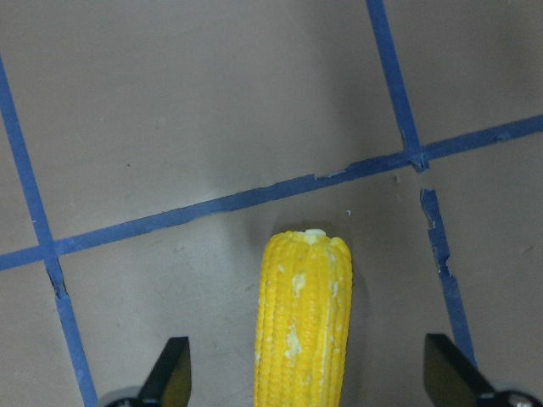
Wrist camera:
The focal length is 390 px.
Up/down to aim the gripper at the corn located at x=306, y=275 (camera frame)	Up
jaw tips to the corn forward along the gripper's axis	1.6 inches
